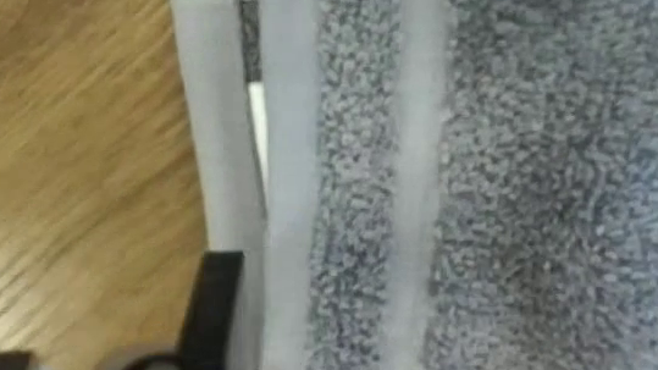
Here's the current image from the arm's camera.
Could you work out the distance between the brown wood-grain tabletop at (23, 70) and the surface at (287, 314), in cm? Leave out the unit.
9.2

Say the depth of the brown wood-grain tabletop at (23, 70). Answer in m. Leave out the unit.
0.222

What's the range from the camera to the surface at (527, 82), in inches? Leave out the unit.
8.1

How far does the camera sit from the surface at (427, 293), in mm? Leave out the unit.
232

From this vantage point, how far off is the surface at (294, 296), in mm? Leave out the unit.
240

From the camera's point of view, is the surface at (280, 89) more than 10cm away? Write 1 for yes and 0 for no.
1

